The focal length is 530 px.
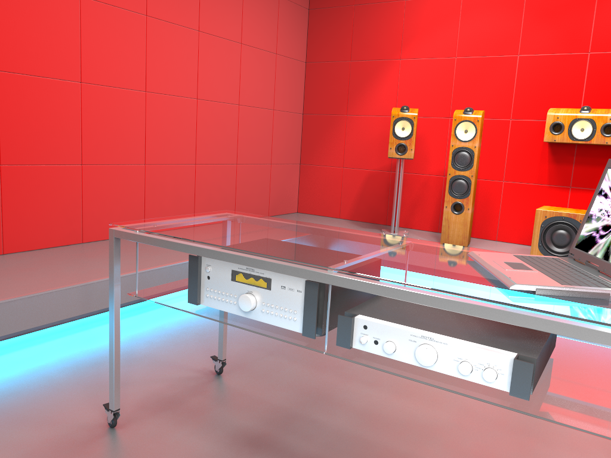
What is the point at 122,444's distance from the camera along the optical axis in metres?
1.67

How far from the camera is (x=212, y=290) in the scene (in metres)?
1.48

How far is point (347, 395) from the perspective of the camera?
2084 millimetres

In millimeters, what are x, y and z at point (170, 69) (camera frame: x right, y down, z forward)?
(-967, -1148, 3805)

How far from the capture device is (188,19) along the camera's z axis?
3.88 m

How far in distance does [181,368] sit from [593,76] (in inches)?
142

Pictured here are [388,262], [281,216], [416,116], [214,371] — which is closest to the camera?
[388,262]

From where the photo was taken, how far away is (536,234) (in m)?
3.69

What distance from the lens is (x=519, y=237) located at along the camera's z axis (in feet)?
14.2

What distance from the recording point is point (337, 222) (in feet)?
16.2

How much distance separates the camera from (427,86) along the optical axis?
461 cm

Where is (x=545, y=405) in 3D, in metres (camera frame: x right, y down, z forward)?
(0.48, 0.35, 1.06)

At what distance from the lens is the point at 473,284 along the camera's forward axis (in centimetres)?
114

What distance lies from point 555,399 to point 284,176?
4.25m

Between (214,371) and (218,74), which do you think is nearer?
(214,371)

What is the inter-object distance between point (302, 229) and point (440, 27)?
11.4 feet

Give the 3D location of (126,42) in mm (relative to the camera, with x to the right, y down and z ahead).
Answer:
(-1169, -1220, 3462)

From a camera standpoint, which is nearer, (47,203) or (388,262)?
(388,262)

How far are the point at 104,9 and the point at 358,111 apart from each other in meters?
2.45

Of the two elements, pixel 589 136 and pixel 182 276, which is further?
pixel 589 136

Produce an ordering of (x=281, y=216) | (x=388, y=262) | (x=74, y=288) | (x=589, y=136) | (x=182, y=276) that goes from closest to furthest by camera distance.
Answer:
(x=388, y=262), (x=74, y=288), (x=182, y=276), (x=589, y=136), (x=281, y=216)

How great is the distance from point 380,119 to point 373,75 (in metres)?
0.41

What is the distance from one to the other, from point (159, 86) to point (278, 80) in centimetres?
145
